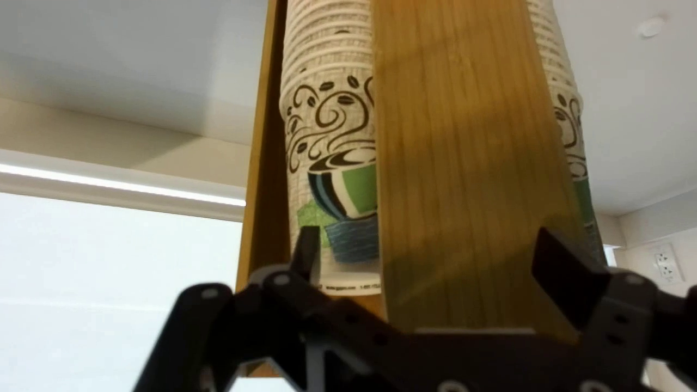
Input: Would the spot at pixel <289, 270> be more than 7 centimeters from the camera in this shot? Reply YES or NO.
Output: YES
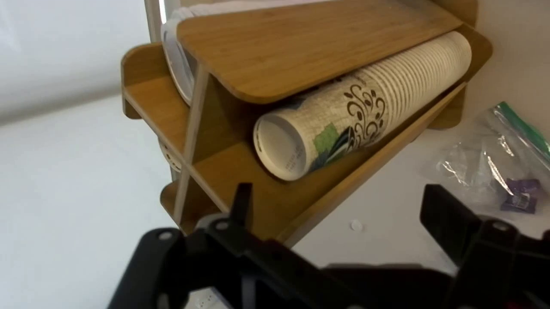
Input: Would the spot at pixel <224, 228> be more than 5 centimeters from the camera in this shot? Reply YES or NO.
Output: YES
